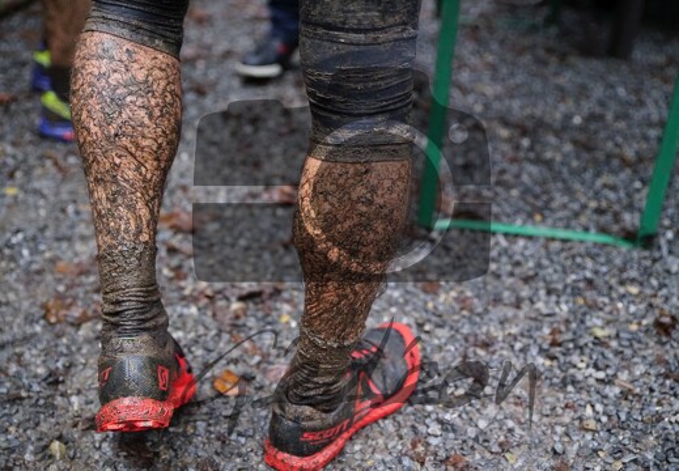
Query: Please tell me the depth of the dark shoe in background near [266, 60] as seen from the camera.
Result: 281 cm
Query: If you stretched a string from the blue sneaker near [55, 119] straight to the dark shoe in background near [266, 60], how long would it be?
Result: 56 cm
Query: Which is the more faraway one, point [115, 308] or the blue sneaker near [55, 119]?
Result: The blue sneaker near [55, 119]
Query: Quick one: depth of point [377, 347]?
Result: 183 cm
